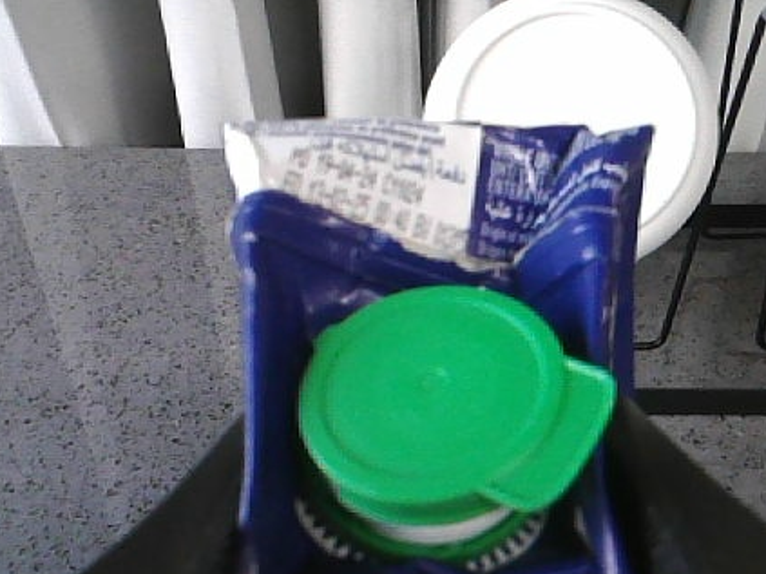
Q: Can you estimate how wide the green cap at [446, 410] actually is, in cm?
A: Close to 3.2 cm.
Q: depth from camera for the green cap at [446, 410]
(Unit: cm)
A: Its depth is about 8.9 cm.
